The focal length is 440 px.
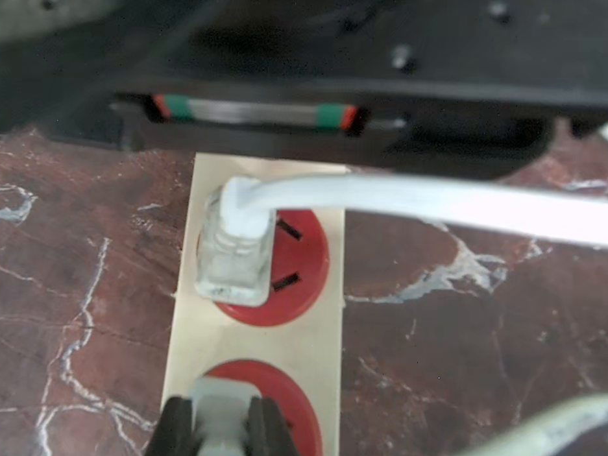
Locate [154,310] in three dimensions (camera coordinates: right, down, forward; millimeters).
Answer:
(-51, 26, 144)

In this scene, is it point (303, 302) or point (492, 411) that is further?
point (492, 411)

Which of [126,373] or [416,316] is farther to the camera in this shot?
[416,316]

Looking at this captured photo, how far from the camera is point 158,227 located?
0.492 ft

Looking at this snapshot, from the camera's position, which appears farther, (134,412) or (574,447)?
(574,447)

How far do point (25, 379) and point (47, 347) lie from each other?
0.035ft

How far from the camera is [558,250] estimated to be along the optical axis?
0.576 feet

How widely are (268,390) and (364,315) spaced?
0.05 metres

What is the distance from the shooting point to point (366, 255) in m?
0.16

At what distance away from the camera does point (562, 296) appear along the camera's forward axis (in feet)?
0.56

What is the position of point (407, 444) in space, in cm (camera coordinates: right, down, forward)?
(2.9, 6.1, 15.2)

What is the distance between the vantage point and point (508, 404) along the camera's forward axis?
0.527ft

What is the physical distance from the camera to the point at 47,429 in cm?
13.1

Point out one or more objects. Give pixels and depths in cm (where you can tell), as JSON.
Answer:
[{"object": "white plug", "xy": [230, 252]}, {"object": "grey plug", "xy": [217, 420], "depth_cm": 8.8}, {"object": "strip", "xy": [253, 336], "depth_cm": 12.5}]

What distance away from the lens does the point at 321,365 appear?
12.8 cm

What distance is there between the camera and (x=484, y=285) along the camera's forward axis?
0.550 feet

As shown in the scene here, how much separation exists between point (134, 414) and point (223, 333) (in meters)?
0.04

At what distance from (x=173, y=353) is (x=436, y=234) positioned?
0.325 feet
